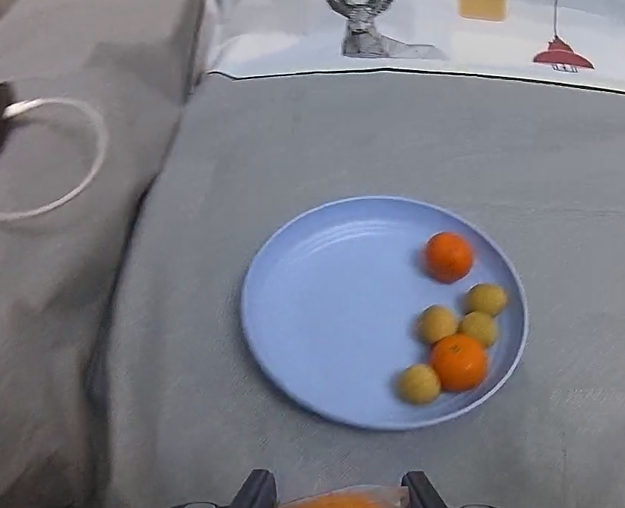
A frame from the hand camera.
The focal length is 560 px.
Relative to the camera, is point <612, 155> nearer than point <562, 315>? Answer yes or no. No.
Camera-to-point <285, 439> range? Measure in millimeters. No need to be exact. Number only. 340
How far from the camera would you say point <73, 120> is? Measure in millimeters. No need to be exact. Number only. 363
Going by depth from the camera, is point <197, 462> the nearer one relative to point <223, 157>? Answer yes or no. Yes.
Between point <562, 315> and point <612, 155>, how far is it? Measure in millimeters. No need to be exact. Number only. 228
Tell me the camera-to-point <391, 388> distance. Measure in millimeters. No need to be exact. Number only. 356
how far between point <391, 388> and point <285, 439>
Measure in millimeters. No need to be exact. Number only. 77
